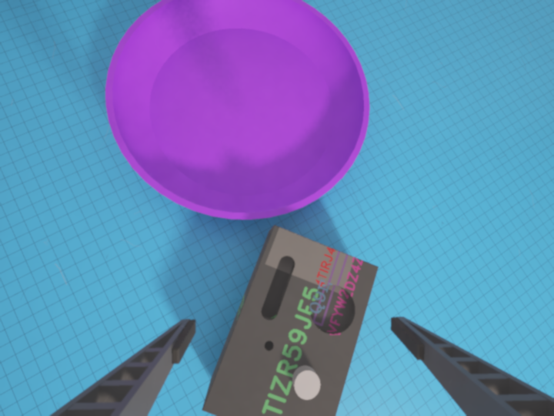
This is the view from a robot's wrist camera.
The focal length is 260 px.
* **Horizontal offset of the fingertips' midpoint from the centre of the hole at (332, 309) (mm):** 31
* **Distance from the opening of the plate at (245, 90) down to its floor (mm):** 20
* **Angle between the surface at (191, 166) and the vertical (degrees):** 90
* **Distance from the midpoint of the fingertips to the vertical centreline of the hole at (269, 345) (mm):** 22
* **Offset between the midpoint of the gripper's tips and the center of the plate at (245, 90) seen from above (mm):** 145
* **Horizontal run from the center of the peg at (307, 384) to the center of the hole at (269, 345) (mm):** 26
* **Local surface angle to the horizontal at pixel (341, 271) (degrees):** 0
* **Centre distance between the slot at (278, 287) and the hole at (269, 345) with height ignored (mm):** 32
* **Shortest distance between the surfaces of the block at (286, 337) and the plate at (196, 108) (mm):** 7
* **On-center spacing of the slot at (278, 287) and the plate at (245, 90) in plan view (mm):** 135
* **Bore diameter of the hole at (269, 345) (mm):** 5
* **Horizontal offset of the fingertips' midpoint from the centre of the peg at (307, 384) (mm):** 41
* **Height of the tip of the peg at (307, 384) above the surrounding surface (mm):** 7
